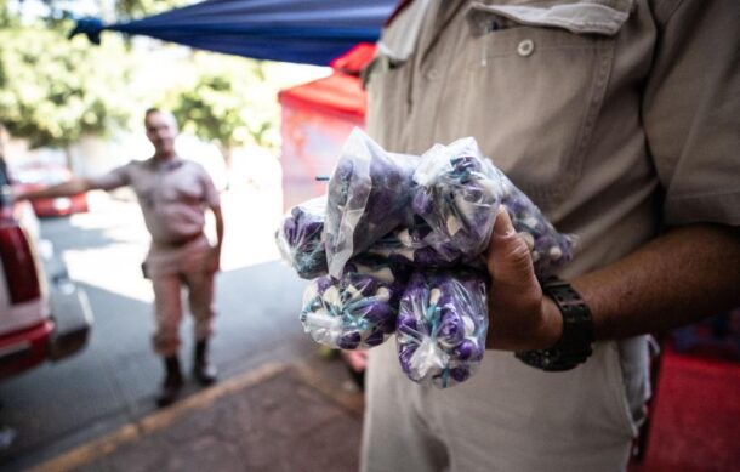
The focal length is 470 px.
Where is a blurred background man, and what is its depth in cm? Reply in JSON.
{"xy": [170, 242], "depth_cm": 284.5}
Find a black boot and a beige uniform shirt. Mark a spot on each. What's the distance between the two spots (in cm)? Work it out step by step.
Black boot: pixel (170, 382), depth ~ 285.6 cm
Beige uniform shirt: pixel (169, 209), depth ~ 277.3 cm
Difference across the image ~ 104.7 cm
Depth difference = 285.6 - 277.3 = 8.3 cm
Straight-line distance = sqrt(difference across the image**2 + depth difference**2) = sqrt(104.7**2 + 8.3**2) = 105.0 cm
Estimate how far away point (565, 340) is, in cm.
103.2
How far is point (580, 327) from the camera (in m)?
1.02
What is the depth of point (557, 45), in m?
1.10
